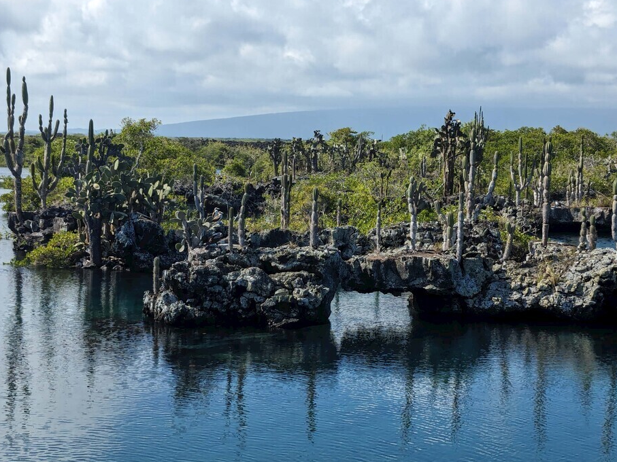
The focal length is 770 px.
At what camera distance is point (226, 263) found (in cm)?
4123

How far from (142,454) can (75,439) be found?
2706mm

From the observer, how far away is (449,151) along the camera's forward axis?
76785mm

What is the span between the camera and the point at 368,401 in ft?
98.7

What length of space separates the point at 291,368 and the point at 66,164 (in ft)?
122

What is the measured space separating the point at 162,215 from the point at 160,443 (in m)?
36.8

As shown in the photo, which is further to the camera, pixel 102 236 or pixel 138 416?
pixel 102 236

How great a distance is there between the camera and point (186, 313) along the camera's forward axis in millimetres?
39984

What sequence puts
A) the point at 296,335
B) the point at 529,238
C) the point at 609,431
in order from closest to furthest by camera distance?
1. the point at 609,431
2. the point at 296,335
3. the point at 529,238

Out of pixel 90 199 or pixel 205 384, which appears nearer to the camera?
pixel 205 384

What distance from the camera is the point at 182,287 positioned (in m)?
40.3

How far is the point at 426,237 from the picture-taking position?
173 feet

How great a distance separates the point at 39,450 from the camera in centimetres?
2509

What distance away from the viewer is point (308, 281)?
40220 millimetres

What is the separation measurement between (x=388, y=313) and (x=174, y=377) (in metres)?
15.8

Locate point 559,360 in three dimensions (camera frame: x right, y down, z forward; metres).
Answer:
(11.66, 6.02, 35.74)

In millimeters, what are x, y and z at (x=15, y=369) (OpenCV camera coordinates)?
(-12693, 6038, 33402)

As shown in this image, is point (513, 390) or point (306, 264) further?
point (306, 264)

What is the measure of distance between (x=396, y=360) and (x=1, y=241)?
158ft

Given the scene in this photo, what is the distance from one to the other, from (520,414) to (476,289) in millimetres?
14063

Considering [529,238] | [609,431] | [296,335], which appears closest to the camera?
[609,431]

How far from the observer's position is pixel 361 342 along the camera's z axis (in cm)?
3834

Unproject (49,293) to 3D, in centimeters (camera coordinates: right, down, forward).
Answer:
(-1639, 399, 4887)
